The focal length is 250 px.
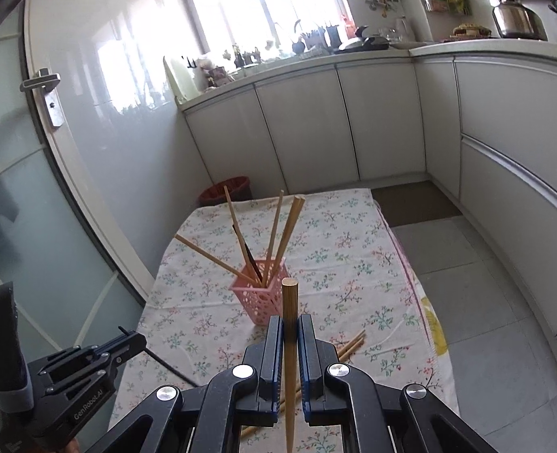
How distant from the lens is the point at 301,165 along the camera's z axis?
1283 mm

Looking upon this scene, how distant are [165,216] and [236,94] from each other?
677mm

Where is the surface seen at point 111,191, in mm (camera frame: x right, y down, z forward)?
(-518, -124, 649)

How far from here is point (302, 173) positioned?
1306 mm

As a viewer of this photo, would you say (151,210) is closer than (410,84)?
Yes

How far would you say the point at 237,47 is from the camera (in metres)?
1.426

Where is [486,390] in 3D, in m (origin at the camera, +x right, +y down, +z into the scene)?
(0.528, 0.394, 0.356)

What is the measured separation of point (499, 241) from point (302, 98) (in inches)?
40.76

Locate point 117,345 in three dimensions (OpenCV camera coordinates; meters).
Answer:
(-0.142, 0.097, 0.165)

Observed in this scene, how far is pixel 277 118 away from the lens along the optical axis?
115.2 centimetres

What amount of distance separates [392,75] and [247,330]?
4.067ft

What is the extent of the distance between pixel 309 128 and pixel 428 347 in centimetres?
111.0

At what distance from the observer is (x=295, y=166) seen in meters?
1.288

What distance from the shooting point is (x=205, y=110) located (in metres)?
1.148

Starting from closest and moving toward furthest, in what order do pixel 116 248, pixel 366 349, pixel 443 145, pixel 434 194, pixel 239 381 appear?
1. pixel 239 381
2. pixel 366 349
3. pixel 116 248
4. pixel 443 145
5. pixel 434 194

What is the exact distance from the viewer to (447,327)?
0.560m

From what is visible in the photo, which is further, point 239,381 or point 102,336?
point 102,336

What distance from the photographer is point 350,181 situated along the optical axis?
1.311 m

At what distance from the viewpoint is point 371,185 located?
131.5 centimetres

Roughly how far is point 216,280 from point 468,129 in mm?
984

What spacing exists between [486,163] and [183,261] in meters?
1.033

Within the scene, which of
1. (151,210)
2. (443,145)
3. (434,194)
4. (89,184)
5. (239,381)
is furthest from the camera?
(434,194)

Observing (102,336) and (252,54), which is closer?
(102,336)
